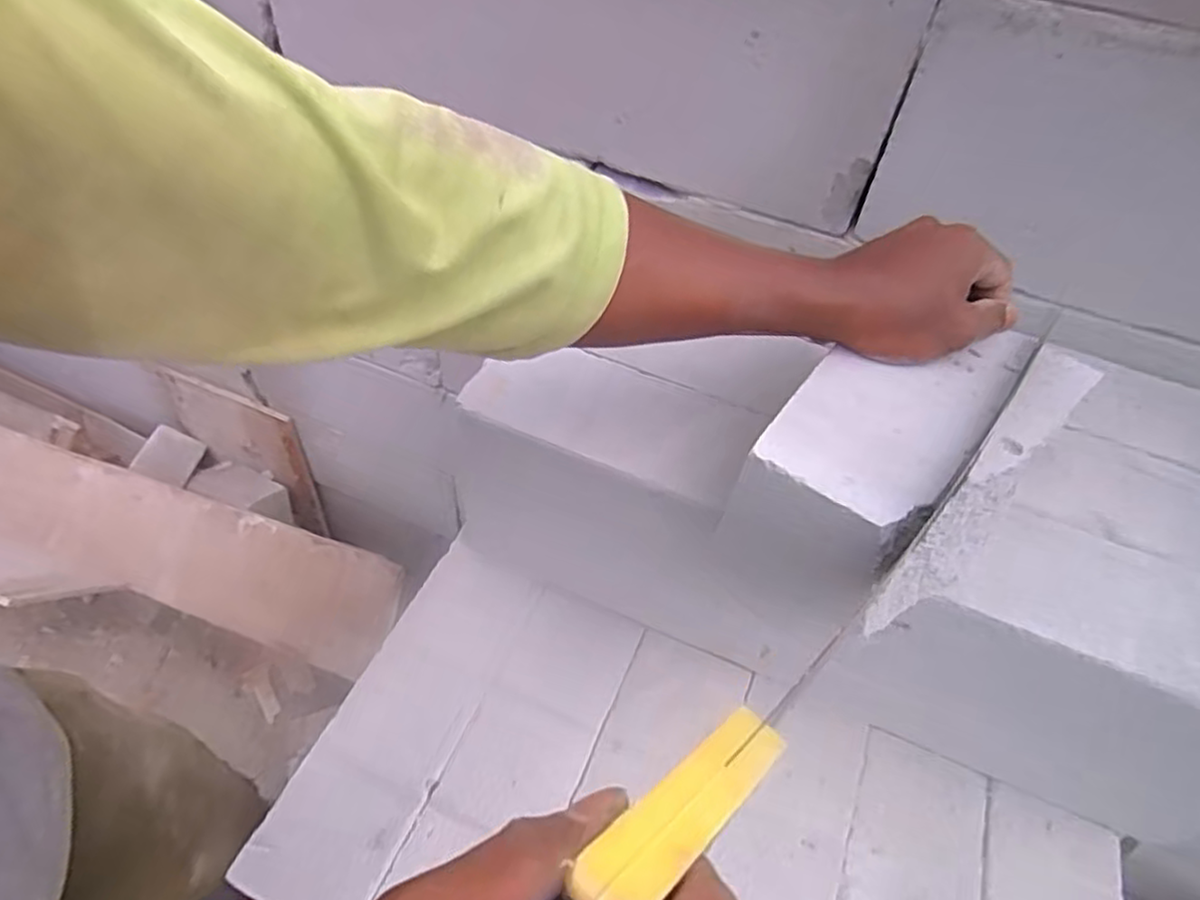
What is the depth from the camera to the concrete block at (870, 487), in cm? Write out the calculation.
Edge pixels: (1069, 354), (862, 634)
Real span across the view ≈ 21.4 cm
Span in pixels = √((1069 − 862)² + (634 − 354)²) = 348 px
Focal length ≈ 710 px
Distance from the camera = focal length × real span ÷ span in pixels = 710 × 21.4 ÷ 348 = 43.7 cm
